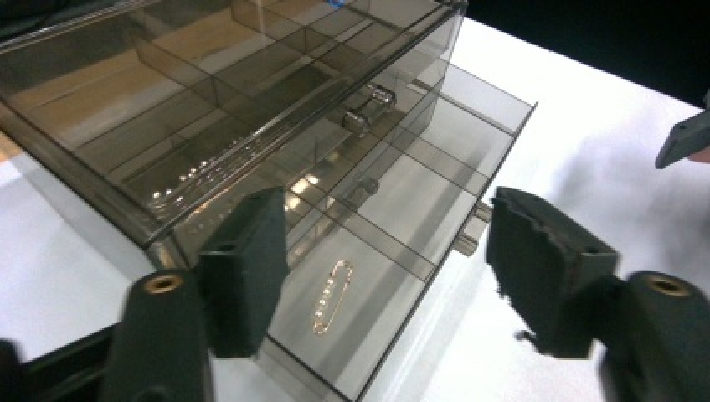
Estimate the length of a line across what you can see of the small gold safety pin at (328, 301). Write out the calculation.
Physical size ≈ 4.6 cm
Edges: (314, 331), (347, 262)
Size in the image = √((347 − 314)² + (331 − 262)²) = 76 px
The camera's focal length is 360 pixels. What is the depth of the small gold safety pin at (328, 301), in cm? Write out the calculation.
Depth = focal length × physical size ÷ size in the image = 360 × 4.6 ÷ 76 = 21.8 cm
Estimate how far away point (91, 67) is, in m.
0.186
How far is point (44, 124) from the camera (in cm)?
12.8
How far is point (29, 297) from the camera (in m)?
0.191
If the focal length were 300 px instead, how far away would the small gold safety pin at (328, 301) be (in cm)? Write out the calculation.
Depth = focal length × physical size ÷ size in the image = 300 × 4.6 ÷ 76 = 18.2 cm
